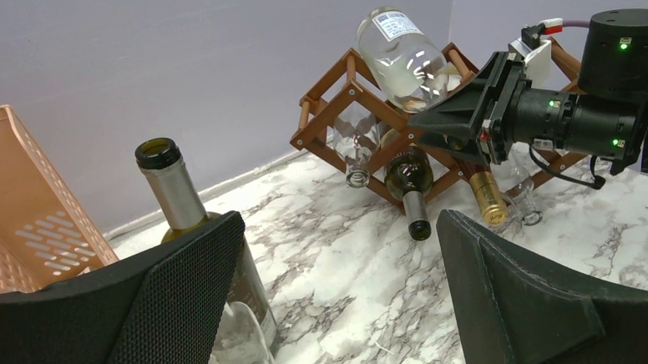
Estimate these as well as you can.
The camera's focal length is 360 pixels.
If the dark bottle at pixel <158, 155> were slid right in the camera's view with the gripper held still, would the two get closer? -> Yes
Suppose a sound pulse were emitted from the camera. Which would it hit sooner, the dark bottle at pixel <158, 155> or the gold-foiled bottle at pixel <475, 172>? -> The dark bottle
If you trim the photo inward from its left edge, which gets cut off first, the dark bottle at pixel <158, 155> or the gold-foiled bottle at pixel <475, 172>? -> The dark bottle
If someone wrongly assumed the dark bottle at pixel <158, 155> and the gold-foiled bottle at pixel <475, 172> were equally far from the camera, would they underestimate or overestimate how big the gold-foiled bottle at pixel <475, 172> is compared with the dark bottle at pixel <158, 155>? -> Underestimate
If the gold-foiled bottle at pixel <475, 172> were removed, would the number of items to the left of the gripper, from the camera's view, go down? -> No
